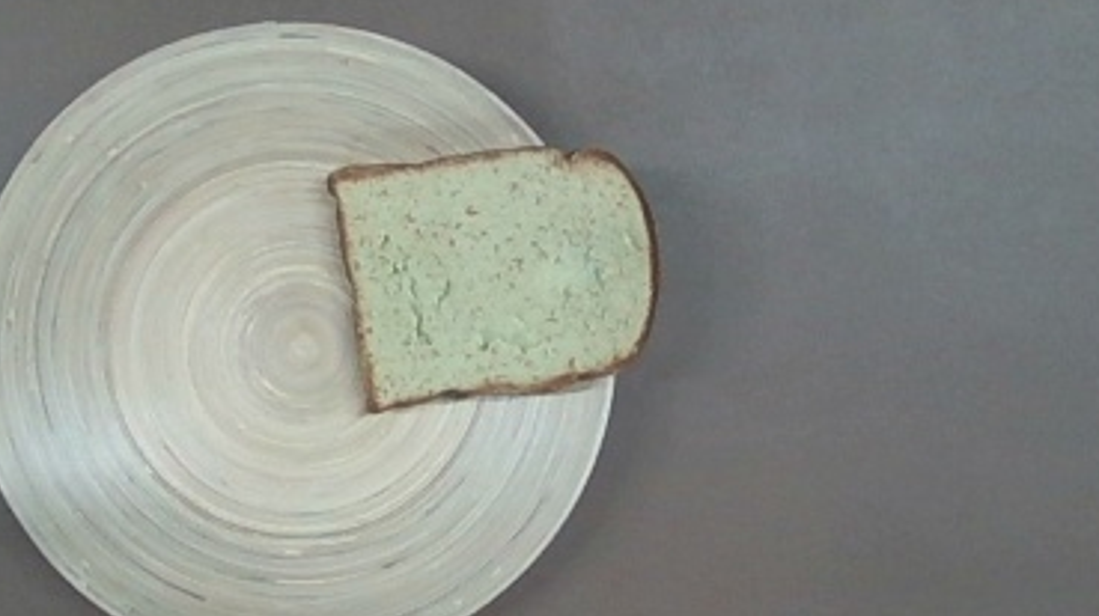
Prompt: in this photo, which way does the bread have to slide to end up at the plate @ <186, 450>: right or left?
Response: Left.

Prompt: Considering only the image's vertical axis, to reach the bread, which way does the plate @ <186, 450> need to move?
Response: Up.

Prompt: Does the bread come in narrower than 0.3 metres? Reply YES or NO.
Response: YES.

